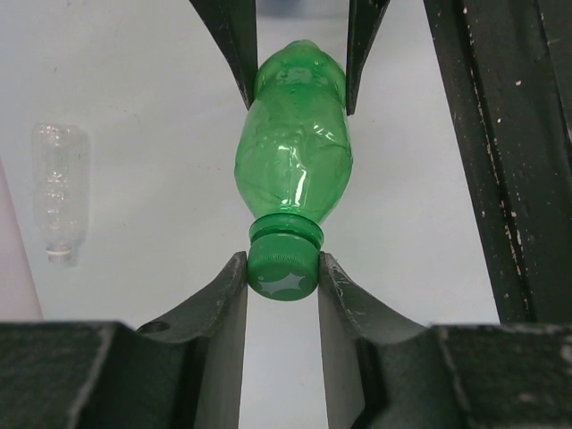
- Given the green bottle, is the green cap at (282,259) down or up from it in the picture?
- Down.
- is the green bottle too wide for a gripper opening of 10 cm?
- No.
